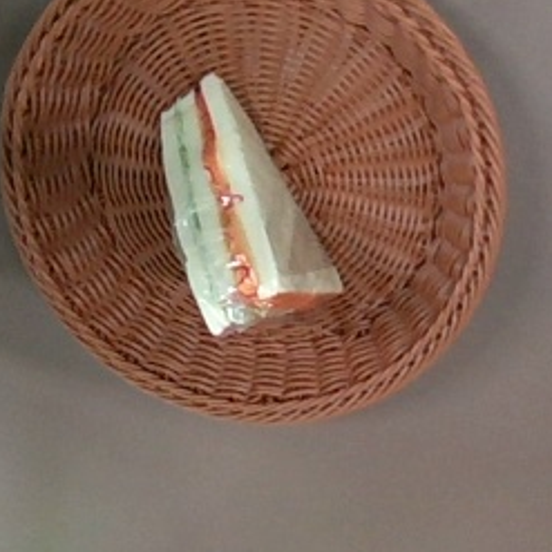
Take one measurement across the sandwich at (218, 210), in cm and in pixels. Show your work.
Actual size ~ 7.1 cm
Opposite edges: (174, 233), (284, 178)
Size in the image = sqrt((284 - 174)**2 + (233 - 178)**2) = 123 px
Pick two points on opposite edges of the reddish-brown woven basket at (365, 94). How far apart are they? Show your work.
Actual size ~ 28.8 cm
Opposite edges: (3, 170), (503, 170)
Size in the image = 503 - 3 = 500 px
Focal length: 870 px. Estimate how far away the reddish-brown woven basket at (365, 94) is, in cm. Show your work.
Distance from the camera = focal length * actual size / size in the image = 870 * 28.8 / 500 = 50.1 cm
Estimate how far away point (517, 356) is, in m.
0.58
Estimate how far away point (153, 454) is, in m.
0.63
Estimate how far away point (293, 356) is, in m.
0.56
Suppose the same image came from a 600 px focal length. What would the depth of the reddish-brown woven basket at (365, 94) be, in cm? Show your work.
Distance from the camera = focal length * actual size / size in the image = 600 * 28.8 / 500 = 34.6 cm
